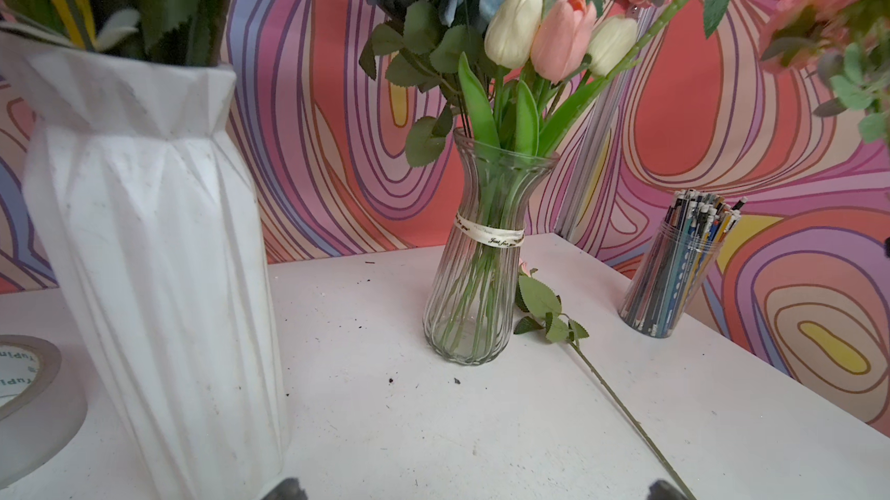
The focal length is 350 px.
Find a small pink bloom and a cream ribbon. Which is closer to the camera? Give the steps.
Small pink bloom: at (563, 38), depth ≈ 21.0 cm
Cream ribbon: at (504, 238), depth ≈ 32.3 cm
Depths: 21.0 < 32.3
Closer: small pink bloom
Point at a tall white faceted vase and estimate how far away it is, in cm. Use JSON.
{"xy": [137, 184], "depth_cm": 12.7}
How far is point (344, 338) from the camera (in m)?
0.383
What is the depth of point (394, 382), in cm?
34.9
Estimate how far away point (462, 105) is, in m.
0.295
